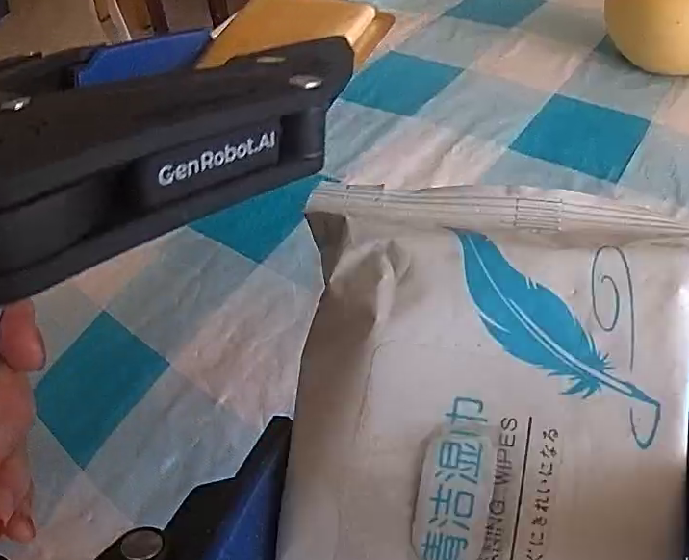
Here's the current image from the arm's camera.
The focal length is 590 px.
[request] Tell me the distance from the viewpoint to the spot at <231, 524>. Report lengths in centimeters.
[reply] The depth is 8.3 cm.
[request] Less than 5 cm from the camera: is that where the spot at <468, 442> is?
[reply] No
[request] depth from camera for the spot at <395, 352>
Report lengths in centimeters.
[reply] Estimated at 10.7 cm.
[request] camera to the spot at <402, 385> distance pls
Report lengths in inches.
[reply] Approximately 4.1 in.
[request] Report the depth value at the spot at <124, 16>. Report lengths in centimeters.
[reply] I'd say 187.0 cm.
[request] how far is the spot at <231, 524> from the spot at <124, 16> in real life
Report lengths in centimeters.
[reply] Looks like 217.7 cm.
